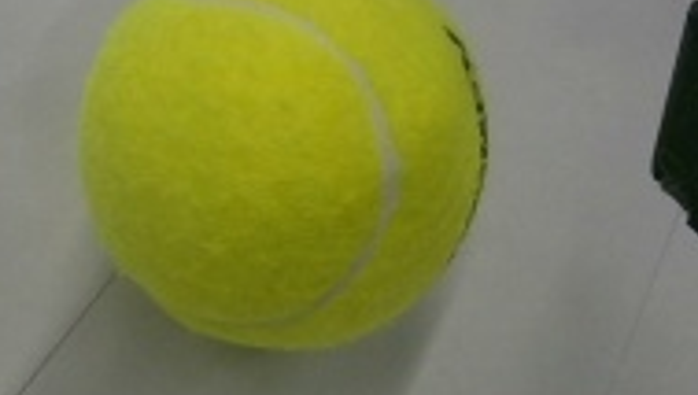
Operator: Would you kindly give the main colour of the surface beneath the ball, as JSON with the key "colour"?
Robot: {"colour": "light grey"}
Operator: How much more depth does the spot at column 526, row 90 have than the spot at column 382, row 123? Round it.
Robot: 9 centimeters
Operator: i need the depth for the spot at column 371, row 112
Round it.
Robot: 10 centimeters
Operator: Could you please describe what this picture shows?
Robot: A fuzzy yellow tennis ball with a pale curved seam rests on a light grey surface, with part of a dark object visible at the right edge.
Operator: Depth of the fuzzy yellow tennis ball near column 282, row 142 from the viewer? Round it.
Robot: 10 centimeters
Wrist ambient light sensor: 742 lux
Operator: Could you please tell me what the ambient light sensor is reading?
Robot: 742 lux
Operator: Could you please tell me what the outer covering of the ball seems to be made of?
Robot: Fuzzy felt
